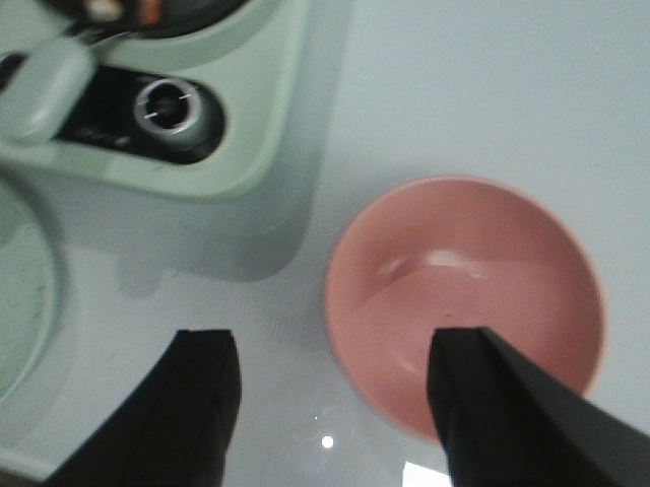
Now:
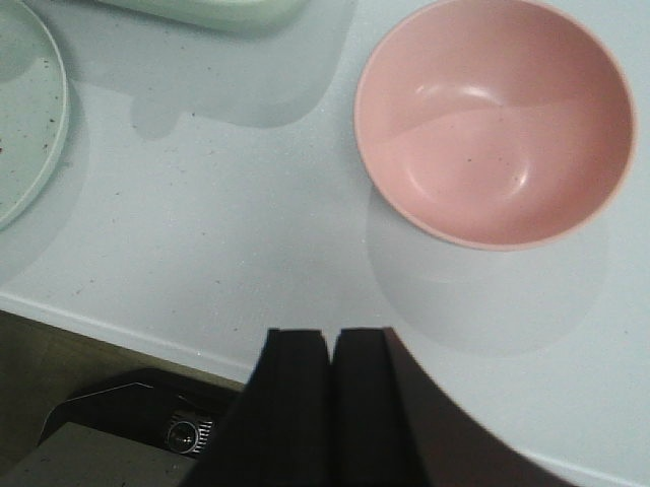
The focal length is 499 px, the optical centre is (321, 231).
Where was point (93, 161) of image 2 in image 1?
[84, 324]
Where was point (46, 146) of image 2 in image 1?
[38, 314]
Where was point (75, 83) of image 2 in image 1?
[60, 246]
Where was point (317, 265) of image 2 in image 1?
[299, 422]
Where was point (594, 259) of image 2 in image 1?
hidden
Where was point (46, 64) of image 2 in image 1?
[30, 231]
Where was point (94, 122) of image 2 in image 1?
[82, 284]
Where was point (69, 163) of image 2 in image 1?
[61, 328]
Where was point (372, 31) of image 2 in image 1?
[343, 179]
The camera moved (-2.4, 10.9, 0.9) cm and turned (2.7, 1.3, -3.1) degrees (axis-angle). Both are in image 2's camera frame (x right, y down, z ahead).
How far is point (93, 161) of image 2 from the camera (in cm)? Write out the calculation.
Same point in image 1: (84, 324)
Lens distortion: small
Without the rotation = (84, 324) rotated by (-2.7, -1.3, 3.1) degrees = (62, 336)
Parallax in y = 336 - 161 = 175 px
Pixels from centre = 336 - 231 = 105 px
Depth = (focal length · move down - pixels from centre · move ahead) / parallax = (499 · 10.9 - 105 · 0.9) / 175 = (5439.1 - 94.5) / 175 = 5344.6 / 175 = 30.5 cm
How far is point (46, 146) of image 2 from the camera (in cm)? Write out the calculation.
Same point in image 1: (38, 314)
Lens distortion: small
Without the rotation = (38, 314) rotated by (-2.7, -1.3, 3.1) degrees = (16, 324)
Parallax in y = 324 - 146 = 178 px
Pixels from centre = 324 - 231 = 93 px
Depth = (focal length · move down - pixels from centre · move ahead) / parallax = (499 · 10.9 - 93 · 0.9) / 178 = (5439.1 - 83.7) / 178 = 5355.4 / 178 = 30.1 cm
